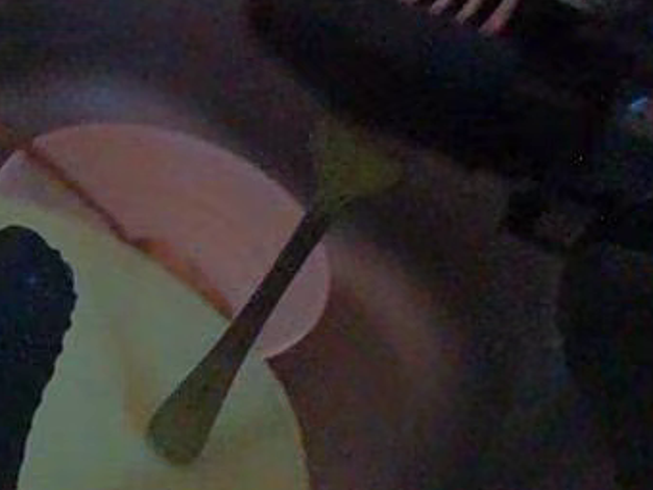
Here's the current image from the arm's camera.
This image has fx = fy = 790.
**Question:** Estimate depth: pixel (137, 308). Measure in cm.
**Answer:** 28.4 cm.

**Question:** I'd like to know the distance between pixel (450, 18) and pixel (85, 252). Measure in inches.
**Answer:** 7.7 in.

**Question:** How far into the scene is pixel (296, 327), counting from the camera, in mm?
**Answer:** 362 mm.

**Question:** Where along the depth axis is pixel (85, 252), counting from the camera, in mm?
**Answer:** 290 mm.

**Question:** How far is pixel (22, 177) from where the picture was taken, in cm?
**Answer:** 35.5 cm.

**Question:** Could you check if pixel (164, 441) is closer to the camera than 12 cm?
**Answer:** No.

